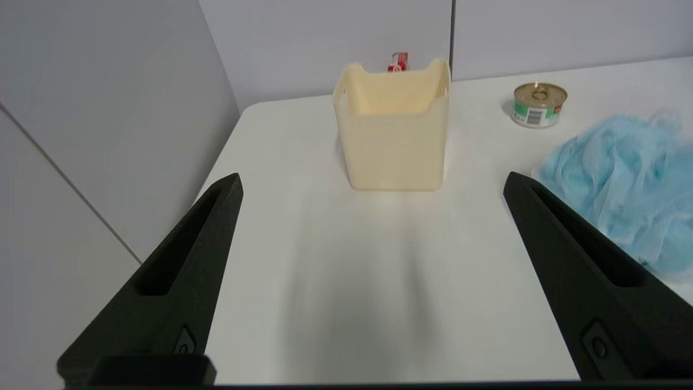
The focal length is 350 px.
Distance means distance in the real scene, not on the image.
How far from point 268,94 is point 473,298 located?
0.520 meters

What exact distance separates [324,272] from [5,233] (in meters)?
0.240

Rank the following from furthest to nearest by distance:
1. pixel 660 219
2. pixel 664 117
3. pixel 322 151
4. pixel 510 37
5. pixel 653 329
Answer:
pixel 510 37 → pixel 322 151 → pixel 664 117 → pixel 660 219 → pixel 653 329

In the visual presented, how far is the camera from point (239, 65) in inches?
24.26

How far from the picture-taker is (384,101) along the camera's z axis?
1.398 feet

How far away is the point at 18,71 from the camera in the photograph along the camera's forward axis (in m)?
0.255

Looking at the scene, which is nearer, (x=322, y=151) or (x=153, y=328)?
(x=153, y=328)

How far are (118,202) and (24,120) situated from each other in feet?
0.347

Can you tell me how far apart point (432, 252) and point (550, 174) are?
0.415 ft

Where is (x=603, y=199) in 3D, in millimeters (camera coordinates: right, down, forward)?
(188, 0, 258)

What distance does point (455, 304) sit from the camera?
30.1 cm

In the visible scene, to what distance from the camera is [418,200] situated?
401mm

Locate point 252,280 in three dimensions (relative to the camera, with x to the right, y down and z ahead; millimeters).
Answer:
(-99, 81, 349)

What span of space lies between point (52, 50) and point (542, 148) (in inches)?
20.19

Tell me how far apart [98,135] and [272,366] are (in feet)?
0.864

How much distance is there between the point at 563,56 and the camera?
57.7 cm

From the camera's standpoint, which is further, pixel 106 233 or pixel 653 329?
pixel 106 233

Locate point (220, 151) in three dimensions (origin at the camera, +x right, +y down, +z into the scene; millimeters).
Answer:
(-217, -80, 575)

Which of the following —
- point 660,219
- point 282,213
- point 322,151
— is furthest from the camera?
point 322,151

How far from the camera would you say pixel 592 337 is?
0.077 metres

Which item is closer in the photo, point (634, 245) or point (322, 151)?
point (634, 245)

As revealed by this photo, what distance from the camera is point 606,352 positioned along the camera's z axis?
7.3 cm

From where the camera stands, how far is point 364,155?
380mm
